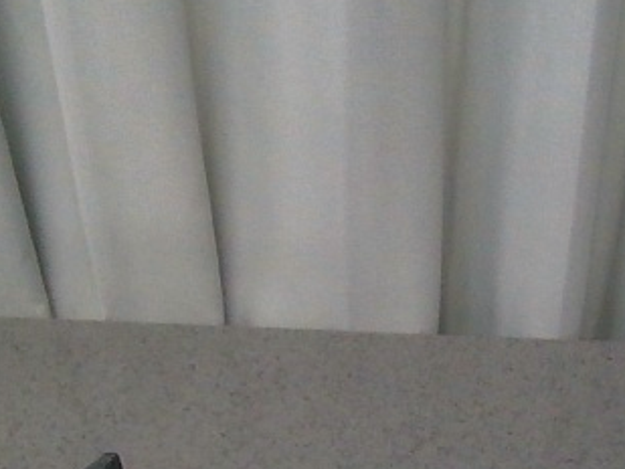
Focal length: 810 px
What's the range from the camera to the surface at (441,148) (centimeters)? No need to be exact.
58

How far is the surface at (553,168) from the surface at (603,239) (centimeters)? No need to be exact.
8

Let me check the distance from the surface at (381,455) to the surface at (613,19). Use centimeters. No need to be exact.
32

Estimate the distance between the camera and the surface at (613,19). Use centimeters. No need to be exact.
51

What's the distance from my viewpoint to the surface at (365,413) (centimeters)? No need to be exact.
54

i need the depth for the surface at (320,415)
Use centimeters. No need to be exact.
54

